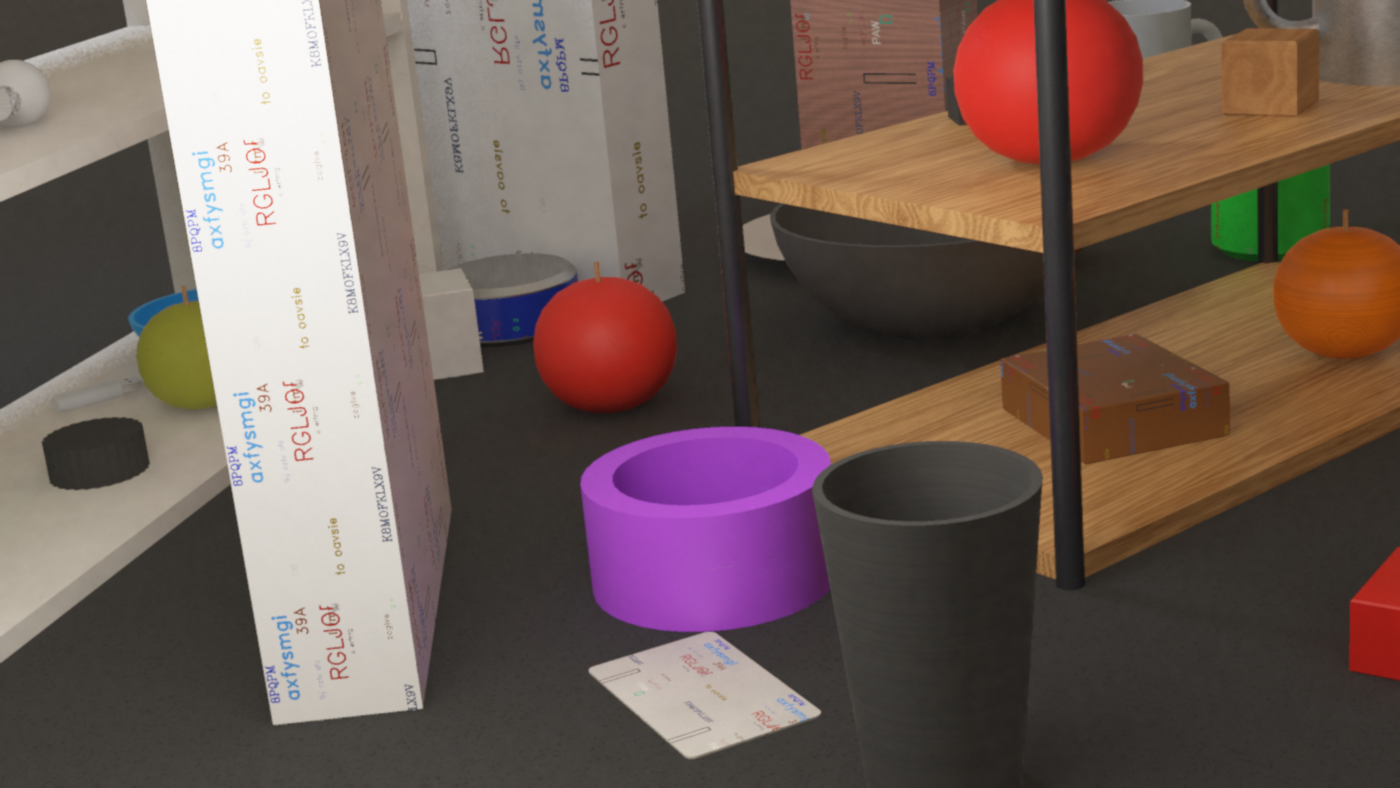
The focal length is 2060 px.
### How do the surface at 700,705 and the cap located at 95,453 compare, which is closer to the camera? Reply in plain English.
The closer one is the surface at 700,705.

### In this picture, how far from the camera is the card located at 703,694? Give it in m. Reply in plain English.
About 0.753 meters from the camera.

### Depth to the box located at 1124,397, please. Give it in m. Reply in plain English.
Maybe 0.910 meters.

